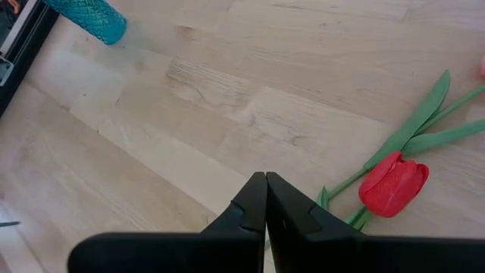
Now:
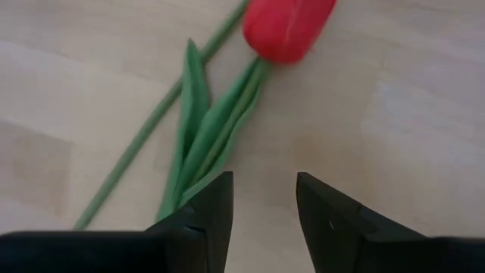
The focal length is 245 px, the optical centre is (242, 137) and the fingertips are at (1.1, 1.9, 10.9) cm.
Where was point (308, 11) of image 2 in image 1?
[401, 195]
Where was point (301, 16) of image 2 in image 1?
[396, 196]
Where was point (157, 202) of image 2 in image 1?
out of view
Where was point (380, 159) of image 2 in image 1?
out of view
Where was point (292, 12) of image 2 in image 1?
[391, 193]
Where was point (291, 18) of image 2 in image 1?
[390, 196]
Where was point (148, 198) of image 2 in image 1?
out of view
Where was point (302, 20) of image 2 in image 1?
[397, 199]
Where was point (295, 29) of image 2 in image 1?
[392, 202]
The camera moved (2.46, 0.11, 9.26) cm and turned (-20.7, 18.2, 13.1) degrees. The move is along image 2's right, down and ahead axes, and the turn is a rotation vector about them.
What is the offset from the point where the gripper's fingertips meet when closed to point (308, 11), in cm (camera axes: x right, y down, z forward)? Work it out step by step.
Same point in image 1: (401, 195)
Lens distortion: small
Without the rotation = (401, 195) rotated by (20.7, -18.2, -13.1) degrees = (305, 79)
Parallax in y = 79 - 11 = 68 px
Pixels from centre = 79 - 137 = -58 px
Depth = (focal length * move down - pixels from centre * move ahead) / parallax = (245 * 0.11 - (-58) * 9.26) / 68 = (26.95 - (-537.08)) / 68 = 564.03 / 68 = 8.3 cm
Right of the camera = (x - centre x) * depth / focal length = (308 - 242) * 8.3 / 245 = 2.2 cm
Down from the camera = (y - centre y) * depth / focal length = (11 - 137) * 8.3 / 245 = -4.3 cm
Offset = (right, down, depth) - fingertips = (2.2, -4.3, 8.3) - (1.1, 1.9, 10.9) = (1.1, -6.2, -2.6) cm
Between the fingers? no
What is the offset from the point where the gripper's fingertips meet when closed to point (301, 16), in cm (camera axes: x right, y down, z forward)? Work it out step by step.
Same point in image 1: (396, 196)
Lens distortion: small
Without the rotation = (396, 196) rotated by (20.7, -18.2, -13.1) degrees = (301, 81)
Parallax in y = 81 - 16 = 65 px
Pixels from centre = 81 - 137 = -56 px
Depth = (focal length * move down - pixels from centre * move ahead) / parallax = (245 * 0.11 - (-56) * 9.26) / 65 = (26.95 - (-518.56)) / 65 = 545.51 / 65 = 8.4 cm
Right of the camera = (x - centre x) * depth / focal length = (301 - 242) * 8.4 / 245 = 2.0 cm
Down from the camera = (y - centre y) * depth / focal length = (16 - 137) * 8.4 / 245 = -4.1 cm
Offset = (right, down, depth) - fingertips = (2.0, -4.1, 8.4) - (1.1, 1.9, 10.9) = (0.9, -6.0, -2.5) cm
Between the fingers? no
